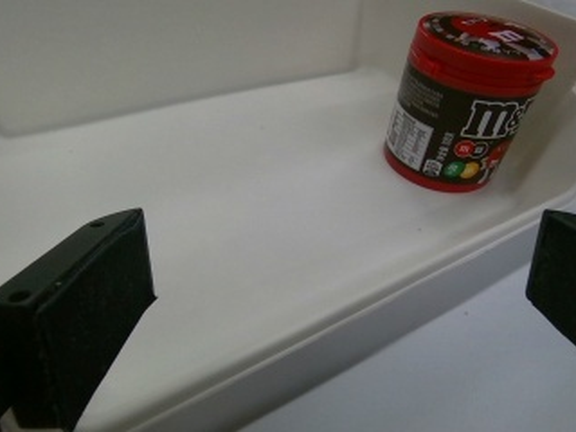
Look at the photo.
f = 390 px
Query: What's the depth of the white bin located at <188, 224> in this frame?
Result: Measured from the camera, the white bin located at <188, 224> is 187 millimetres away.
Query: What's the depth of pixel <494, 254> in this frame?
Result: Measured from the camera, pixel <494, 254> is 154 millimetres away.
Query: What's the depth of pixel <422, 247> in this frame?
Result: Measured from the camera, pixel <422, 247> is 182 millimetres away.
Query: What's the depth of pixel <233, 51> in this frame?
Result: Measured from the camera, pixel <233, 51> is 261 millimetres away.
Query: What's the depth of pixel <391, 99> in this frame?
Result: Measured from the camera, pixel <391, 99> is 280 millimetres away.
